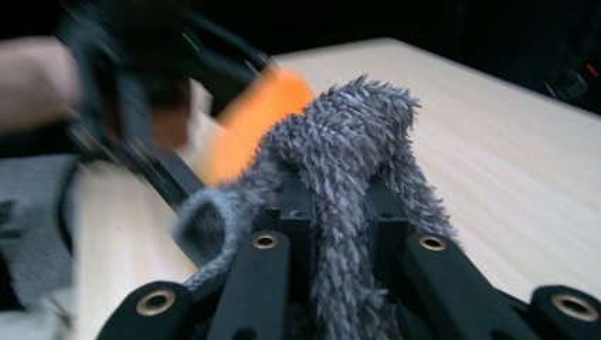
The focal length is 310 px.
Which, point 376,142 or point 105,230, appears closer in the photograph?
point 376,142

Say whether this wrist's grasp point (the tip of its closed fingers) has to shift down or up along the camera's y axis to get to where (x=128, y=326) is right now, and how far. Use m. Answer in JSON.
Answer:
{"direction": "down", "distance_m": 0.020}

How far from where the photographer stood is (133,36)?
16.4 cm

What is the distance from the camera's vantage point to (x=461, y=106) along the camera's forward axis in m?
0.428

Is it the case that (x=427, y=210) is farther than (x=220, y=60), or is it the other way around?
(x=220, y=60)

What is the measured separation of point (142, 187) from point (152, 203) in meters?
0.027

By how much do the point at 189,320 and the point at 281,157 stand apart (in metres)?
0.047

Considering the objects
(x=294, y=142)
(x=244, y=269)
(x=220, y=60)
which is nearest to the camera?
(x=244, y=269)

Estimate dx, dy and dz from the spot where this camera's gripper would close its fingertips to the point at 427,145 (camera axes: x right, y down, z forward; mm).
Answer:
(136, -35, 238)

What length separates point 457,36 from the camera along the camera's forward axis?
1374 millimetres

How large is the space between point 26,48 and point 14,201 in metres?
1.416

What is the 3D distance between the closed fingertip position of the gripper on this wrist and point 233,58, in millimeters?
121

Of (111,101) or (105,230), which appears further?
(105,230)

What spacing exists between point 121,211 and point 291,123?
237 mm

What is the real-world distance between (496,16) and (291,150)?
5.293ft

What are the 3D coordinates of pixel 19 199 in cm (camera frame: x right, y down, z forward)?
(-115.7, 12.0, 126.0)

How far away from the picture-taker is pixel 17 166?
1.430 meters

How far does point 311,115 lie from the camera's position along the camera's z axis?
0.296 ft

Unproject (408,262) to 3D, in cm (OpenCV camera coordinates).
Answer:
(2.4, 2.0, 6.6)

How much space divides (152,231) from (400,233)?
230 millimetres

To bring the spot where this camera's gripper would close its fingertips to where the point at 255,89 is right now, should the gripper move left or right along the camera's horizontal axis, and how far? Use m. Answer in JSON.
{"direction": "left", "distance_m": 0.035}

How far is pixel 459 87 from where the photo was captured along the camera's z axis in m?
0.483

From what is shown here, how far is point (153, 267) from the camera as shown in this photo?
0.223 metres

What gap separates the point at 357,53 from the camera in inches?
23.93

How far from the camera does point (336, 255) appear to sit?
0.073 m

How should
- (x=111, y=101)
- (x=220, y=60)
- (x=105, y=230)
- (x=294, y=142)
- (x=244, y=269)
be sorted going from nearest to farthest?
(x=244, y=269)
(x=294, y=142)
(x=111, y=101)
(x=220, y=60)
(x=105, y=230)

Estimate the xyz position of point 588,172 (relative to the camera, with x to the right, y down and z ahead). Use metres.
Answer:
(0.296, 0.002, 0.314)
